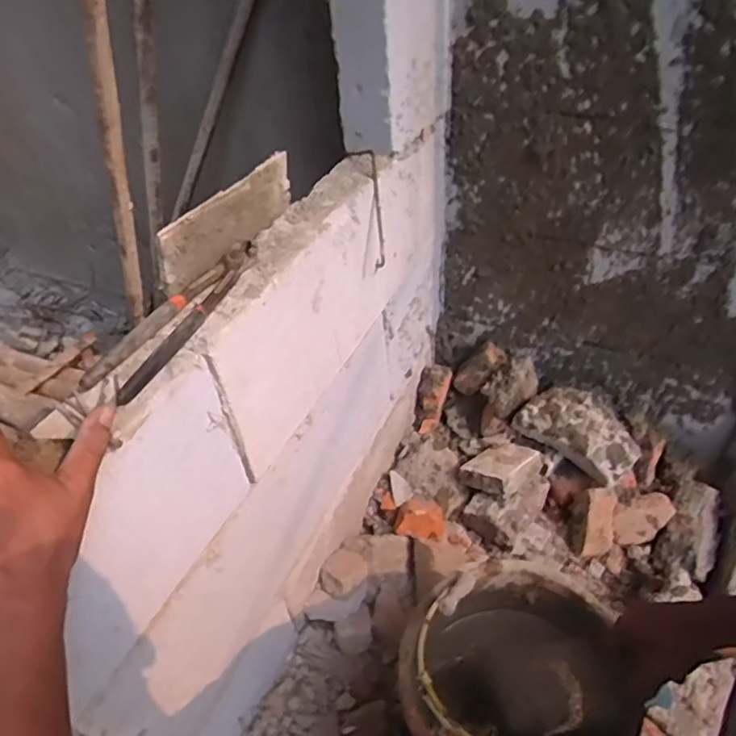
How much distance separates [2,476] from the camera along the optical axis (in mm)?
348

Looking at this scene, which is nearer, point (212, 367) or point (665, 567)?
point (212, 367)

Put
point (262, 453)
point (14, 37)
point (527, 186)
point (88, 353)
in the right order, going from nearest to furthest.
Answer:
point (262, 453)
point (527, 186)
point (14, 37)
point (88, 353)

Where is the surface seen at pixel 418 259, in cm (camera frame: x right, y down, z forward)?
(8.2, -17.6, 92.2)

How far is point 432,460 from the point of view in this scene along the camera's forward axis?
3.346 ft

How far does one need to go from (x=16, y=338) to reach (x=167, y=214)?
2.429 feet

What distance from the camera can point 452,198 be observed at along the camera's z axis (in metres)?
0.98

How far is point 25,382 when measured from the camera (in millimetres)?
1201

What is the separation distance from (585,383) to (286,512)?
65.8 cm

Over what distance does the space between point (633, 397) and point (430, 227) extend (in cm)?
49.8

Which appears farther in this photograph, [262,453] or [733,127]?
[733,127]

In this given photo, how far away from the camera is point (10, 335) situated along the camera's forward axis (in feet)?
4.91

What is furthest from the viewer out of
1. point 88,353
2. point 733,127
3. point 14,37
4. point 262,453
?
point 88,353

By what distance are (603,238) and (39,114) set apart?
1.17 metres

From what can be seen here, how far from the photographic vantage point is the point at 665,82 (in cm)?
75.2

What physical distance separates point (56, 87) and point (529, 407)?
1185 millimetres

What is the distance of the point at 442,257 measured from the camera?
104.6cm

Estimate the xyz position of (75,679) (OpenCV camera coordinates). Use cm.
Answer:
(-23.3, 24.8, 45.2)

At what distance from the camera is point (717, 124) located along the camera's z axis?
744mm

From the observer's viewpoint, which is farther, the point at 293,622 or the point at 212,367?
the point at 293,622

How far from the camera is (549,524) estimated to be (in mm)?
974

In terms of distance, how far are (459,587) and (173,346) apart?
41.9 cm

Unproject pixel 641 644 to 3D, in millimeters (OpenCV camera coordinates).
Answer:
(285, 288, 592)
